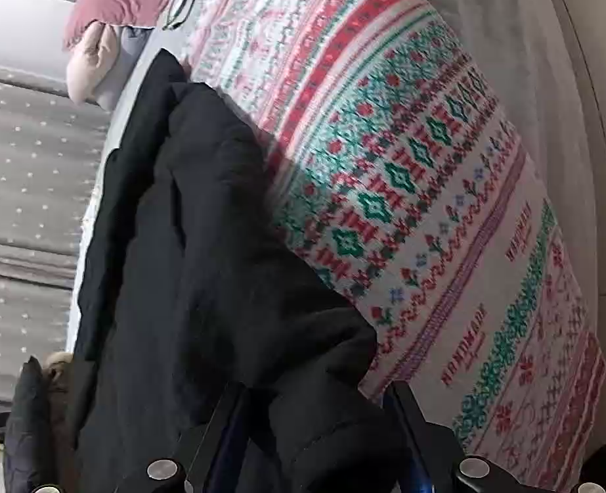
Give me the range from the camera to the spot at pixel (477,352). Answer: 6.6 inches
Depth estimate for the spot at pixel (381,208), please. Answer: 6.4 inches
depth check: the spot at pixel (192,472) vs the spot at pixel (113,50), which is farther Answer: the spot at pixel (113,50)
Which object has the greater depth, the spot at pixel (155,236) or the spot at pixel (222,330)? Answer: the spot at pixel (155,236)
The spot at pixel (381,208) and the spot at pixel (222,330): distance? Answer: 3.1 inches
